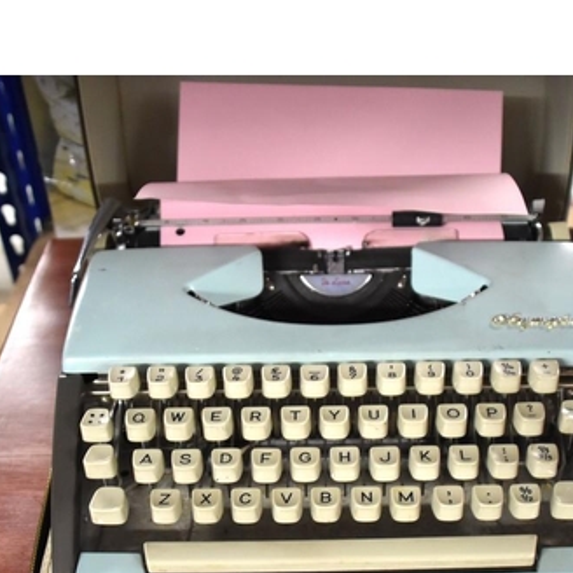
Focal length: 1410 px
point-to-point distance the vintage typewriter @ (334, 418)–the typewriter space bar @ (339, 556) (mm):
66
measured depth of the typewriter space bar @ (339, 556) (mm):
679
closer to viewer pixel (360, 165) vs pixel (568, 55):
pixel (568, 55)
